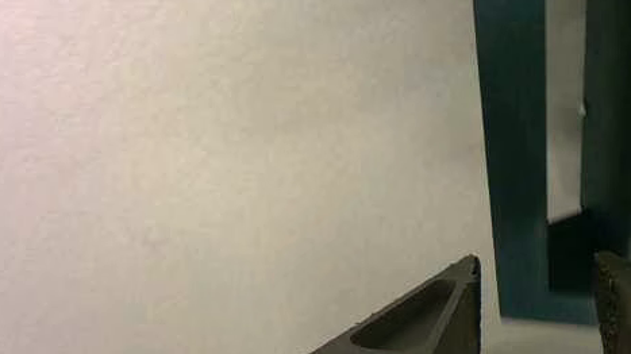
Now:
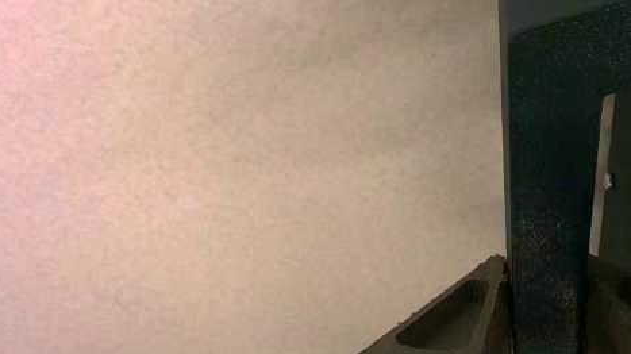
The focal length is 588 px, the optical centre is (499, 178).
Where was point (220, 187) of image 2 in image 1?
[245, 130]
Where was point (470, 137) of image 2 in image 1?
[460, 78]
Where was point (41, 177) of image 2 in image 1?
[91, 123]
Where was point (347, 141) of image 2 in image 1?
[354, 84]
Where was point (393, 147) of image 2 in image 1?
[394, 89]
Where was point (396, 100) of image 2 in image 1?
[395, 45]
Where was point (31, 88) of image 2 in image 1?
[86, 41]
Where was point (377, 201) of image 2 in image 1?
[381, 141]
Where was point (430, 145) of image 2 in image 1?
[425, 86]
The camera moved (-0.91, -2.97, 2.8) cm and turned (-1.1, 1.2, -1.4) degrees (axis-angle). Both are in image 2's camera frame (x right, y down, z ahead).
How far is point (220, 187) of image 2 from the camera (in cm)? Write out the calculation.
Same point in image 1: (245, 130)
Lens distortion: small
Corrected for the turn = (245, 130) rotated by (1.1, -1.2, 1.4) degrees = (231, 112)
Disparity in y = 112 - 187 = -75 px
Pixels from centre = 112 - 178 = -66 px
Depth = (focal length * move down - pixels from centre * move ahead) / disparity = (588 * (-2.97) - (-66) * 2.8) / (-75) = (-1746.36 - (-184.8)) / (-75) = -1561.56 / (-75) = 20.8 cm
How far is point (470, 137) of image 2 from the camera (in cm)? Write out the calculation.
Same point in image 1: (460, 78)
Lens distortion: small
Corrected for the turn = (460, 78) rotated by (1.1, -1.2, 1.4) degrees = (450, 65)
Disparity in y = 65 - 137 = -72 px
Pixels from centre = 65 - 178 = -113 px
Depth = (focal length * move down - pixels from centre * move ahead) / disparity = (588 * (-2.97) - (-113) * 2.8) / (-72) = (-1746.36 - (-316.4)) / (-72) = -1429.96 / (-72) = 19.9 cm
